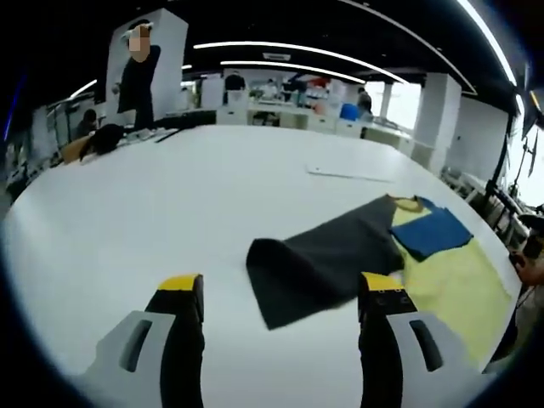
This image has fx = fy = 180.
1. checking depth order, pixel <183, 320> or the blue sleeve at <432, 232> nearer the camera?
Pixel <183, 320>
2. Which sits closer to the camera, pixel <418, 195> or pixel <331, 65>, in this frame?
Pixel <418, 195>
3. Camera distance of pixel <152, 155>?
50.3cm
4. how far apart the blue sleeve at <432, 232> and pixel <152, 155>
83.1cm
